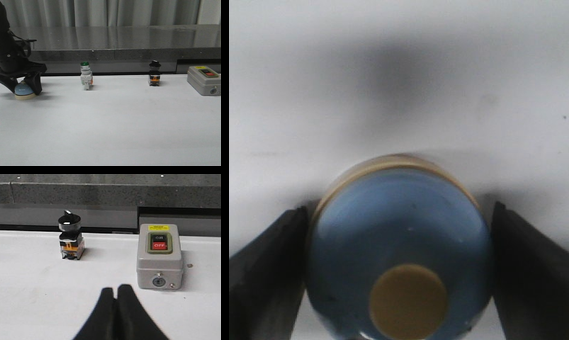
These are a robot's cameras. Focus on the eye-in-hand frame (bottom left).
- Estimate the camera's range to the grey switch box located at (159,256). In inches, please.
- Approximately 15.0 inches.
- I need the actual distance from the grey switch box located at (159,256) to the point at (26,180), not the on-screen one. In inches, please.
- Approximately 11.4 inches.
- distance from the point at (1,273) to the point at (218,245) in inches?
- Approximately 13.7 inches.
- Quick check: how far is the point at (34,252) from the point at (138,208) in inches?
- Approximately 7.6 inches.
